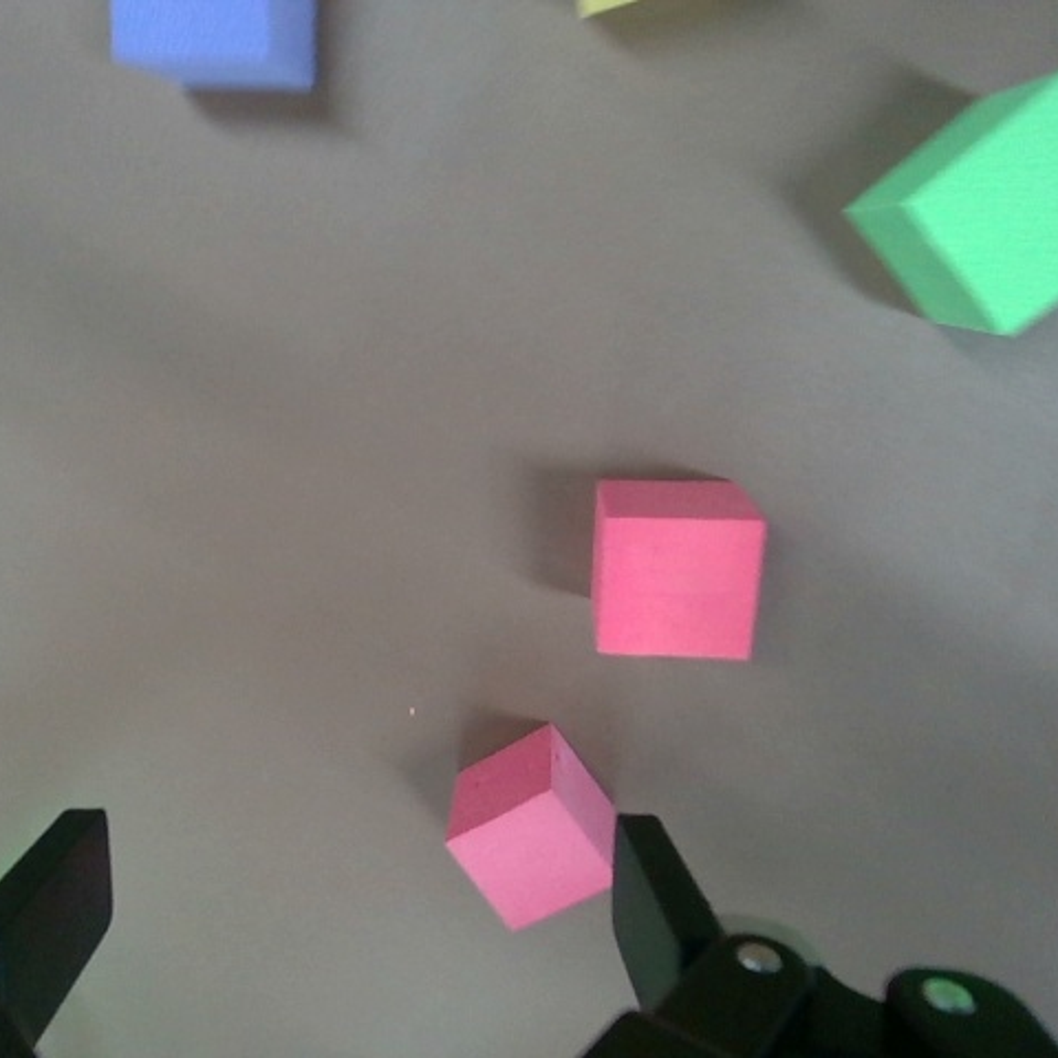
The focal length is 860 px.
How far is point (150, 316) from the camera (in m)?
0.40
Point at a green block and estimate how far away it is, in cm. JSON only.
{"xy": [992, 221], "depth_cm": 28.5}
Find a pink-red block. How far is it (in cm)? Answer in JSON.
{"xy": [532, 816], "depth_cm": 38.8}
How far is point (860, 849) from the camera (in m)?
0.43
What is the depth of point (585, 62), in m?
0.34
